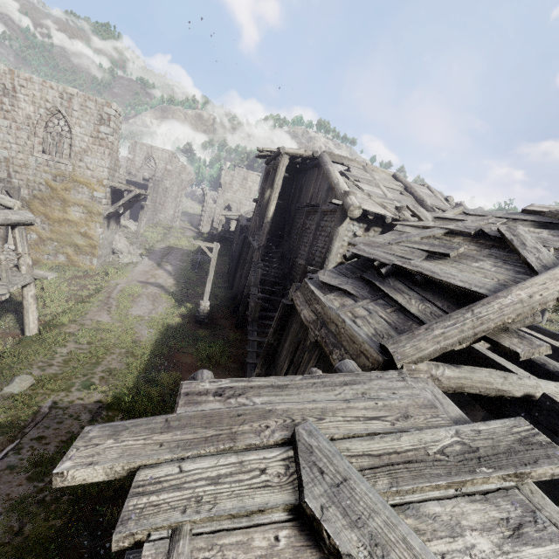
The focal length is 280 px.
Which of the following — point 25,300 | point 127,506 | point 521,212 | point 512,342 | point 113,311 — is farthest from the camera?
point 113,311

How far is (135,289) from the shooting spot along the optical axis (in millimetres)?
18219

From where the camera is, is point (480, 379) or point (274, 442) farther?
point (480, 379)

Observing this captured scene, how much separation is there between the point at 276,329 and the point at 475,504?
22.1 feet

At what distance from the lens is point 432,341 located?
373 cm

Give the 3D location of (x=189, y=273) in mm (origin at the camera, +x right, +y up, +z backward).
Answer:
(-7661, 481, -23688)

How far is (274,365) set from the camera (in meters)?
8.48

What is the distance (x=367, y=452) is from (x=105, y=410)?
30.2 ft

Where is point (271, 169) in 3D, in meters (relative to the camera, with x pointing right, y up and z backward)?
(-0.52, 6.90, -17.59)

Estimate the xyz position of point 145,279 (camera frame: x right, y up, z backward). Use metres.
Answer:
(-9.89, -0.03, -20.61)

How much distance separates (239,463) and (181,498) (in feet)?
1.44

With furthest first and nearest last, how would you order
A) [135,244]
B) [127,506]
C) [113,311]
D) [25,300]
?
[135,244] > [113,311] > [25,300] > [127,506]

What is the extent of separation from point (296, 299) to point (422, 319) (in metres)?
3.65

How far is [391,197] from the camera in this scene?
42.7 ft

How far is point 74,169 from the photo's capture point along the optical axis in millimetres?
18406

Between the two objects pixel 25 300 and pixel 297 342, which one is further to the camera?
pixel 25 300

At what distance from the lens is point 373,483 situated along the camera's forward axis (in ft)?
6.44

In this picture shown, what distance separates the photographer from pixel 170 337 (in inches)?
543

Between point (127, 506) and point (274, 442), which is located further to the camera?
point (274, 442)

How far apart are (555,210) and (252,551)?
26.8 feet

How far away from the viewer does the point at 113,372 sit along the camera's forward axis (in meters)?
10.2

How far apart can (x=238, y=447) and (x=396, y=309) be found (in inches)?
153

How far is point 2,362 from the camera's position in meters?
9.50
